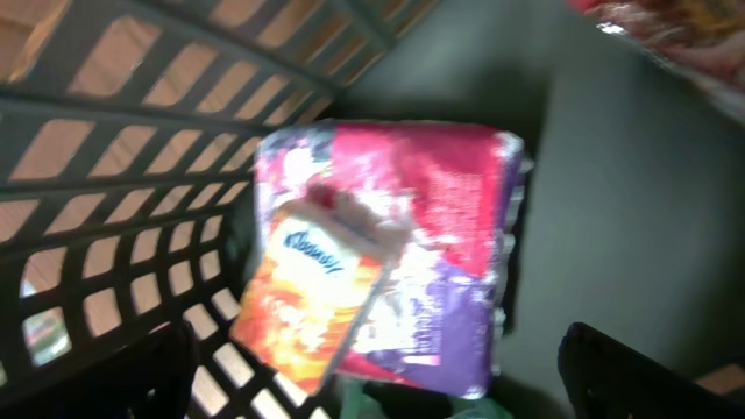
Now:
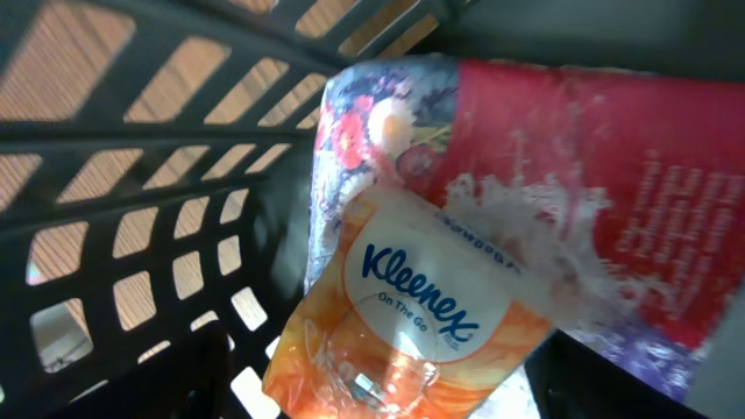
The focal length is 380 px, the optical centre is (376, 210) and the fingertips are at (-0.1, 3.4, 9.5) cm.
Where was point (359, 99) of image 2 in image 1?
[280, 150]
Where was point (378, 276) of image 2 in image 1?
[293, 247]
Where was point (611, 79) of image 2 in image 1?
[410, 130]
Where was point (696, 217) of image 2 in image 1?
[463, 198]
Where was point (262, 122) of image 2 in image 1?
[224, 169]
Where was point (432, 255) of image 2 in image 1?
[321, 232]
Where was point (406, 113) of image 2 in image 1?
[307, 156]
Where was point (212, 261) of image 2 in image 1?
[198, 268]
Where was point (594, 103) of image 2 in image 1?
[404, 142]
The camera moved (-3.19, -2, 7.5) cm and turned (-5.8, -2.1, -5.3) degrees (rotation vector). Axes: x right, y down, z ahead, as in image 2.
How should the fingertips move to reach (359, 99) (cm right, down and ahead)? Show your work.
In image 1: (280, 150)
Lens distortion: small
Without the rotation = (280, 150) rotated by (5.8, 2.1, 5.3) degrees = (300, 102)
Shift in x = 300 − 359 = -59 px
Pixels from centre = 300 − 376 = -76 px
Depth = (focal length × move right − pixels from centre × move ahead) ÷ shift = (380 × (-3.19) − (-76) × 7.5) ÷ (-59) = (-1212.2 − (-570)) ÷ (-59) = -642.2 ÷ (-59) = 10.9 cm
Right of the camera = (x − centre x) × depth ÷ focal length = (359 − 376) × 10.9 ÷ 380 = -0.5 cm
Down from the camera = (y − centre y) × depth ÷ focal length = (99 − 210) × 10.9 ÷ 380 = -3.2 cm
Offset = (right, down, depth) − fingertips = (-0.5, -3.2, 10.9) − (-0.1, 3.4, 9.5) = (-0.4, -6.6, 1.4) cm
Between the fingers? no
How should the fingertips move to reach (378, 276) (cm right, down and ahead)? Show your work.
In image 1: (293, 247)
Lens distortion: small
Without the rotation = (293, 247) rotated by (5.8, 2.1, 5.3) degrees = (307, 201)
Shift in y = 201 − 276 = -75 px
Pixels from centre = 201 − 210 = -9 px
Depth = (focal length × move down − pixels from centre × move ahead) ÷ shift = (380 × (-2) − (-9) × 7.5) ÷ (-75) = (-760 − (-67.5)) ÷ (-75) = -692.5 ÷ (-75) = 9.2 cm
Right of the camera = (x − centre x) × depth ÷ focal length = (378 − 376) × 9.2 ÷ 380 = 0.0 cm
Down from the camera = (y − centre y) × depth ÷ focal length = (276 − 210) × 9.2 ÷ 380 = 1.6 cm
Offset = (right, down, depth) − fingertips = (0.0, 1.6, 9.2) − (-0.1, 3.4, 9.5) = (0.1, -1.8, -0.3) cm
Between the fingers? maybe
